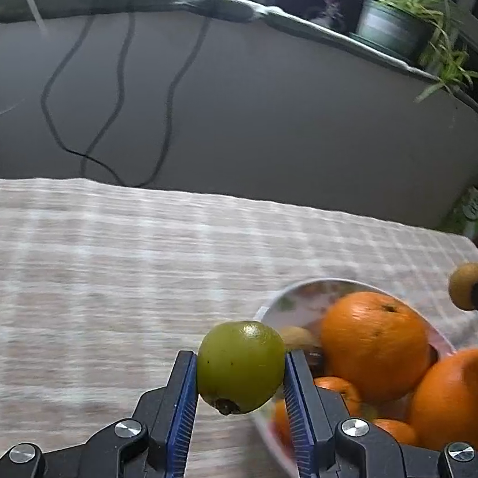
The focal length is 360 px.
I'd like the distance from the camera to the green fruit.

Approximately 11.0 cm.

need distance the cloth at (6, 290) to the green fruit at (240, 367)

About 18.1 cm apart.

What's the actual width across the green fruit?

My estimate is 2.9 cm.

distance camera the cloth

20.0 cm from the camera.

